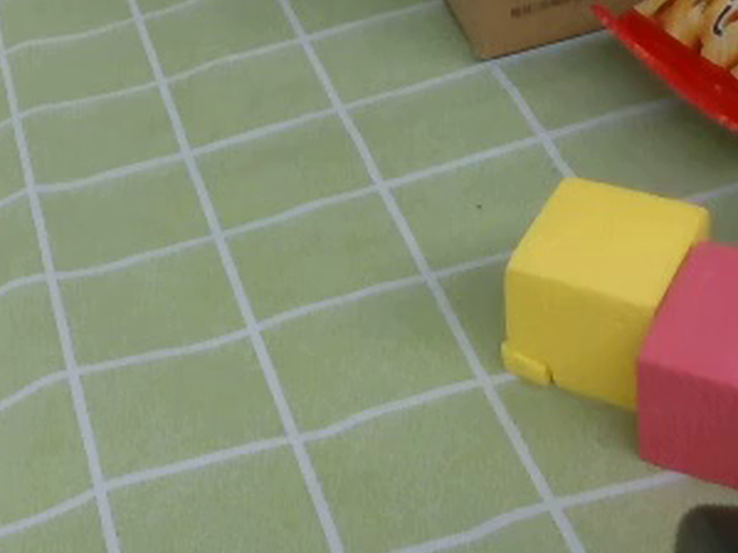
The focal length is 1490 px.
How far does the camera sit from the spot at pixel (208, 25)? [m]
0.496
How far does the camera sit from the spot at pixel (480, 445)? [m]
0.353
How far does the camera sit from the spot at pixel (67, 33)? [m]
0.505
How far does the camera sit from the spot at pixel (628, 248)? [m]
0.344
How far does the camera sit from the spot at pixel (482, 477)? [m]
0.346
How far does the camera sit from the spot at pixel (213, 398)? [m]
0.372
